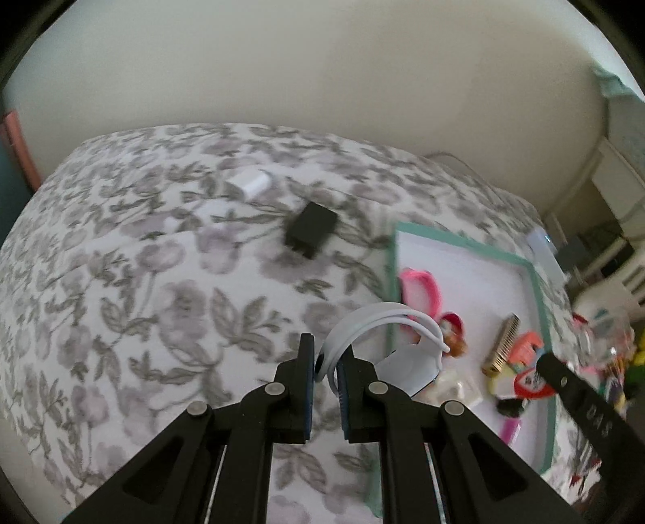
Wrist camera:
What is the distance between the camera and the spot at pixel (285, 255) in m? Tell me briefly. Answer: About 0.261 m from the camera.
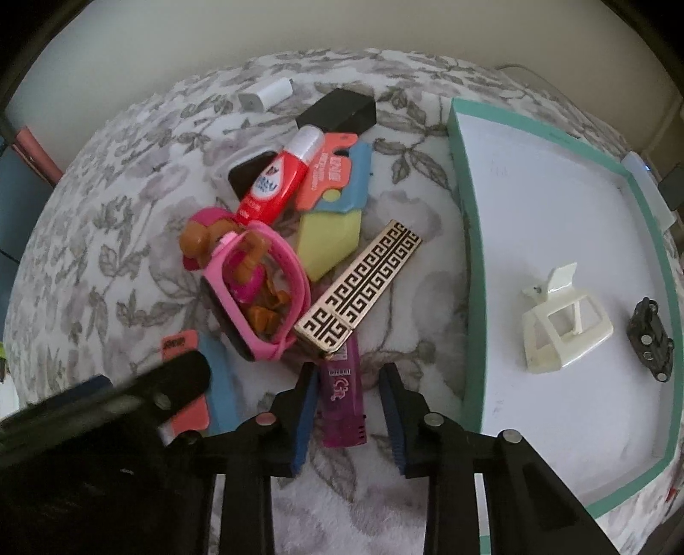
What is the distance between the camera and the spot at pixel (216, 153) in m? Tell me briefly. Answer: About 0.191 m from the camera.
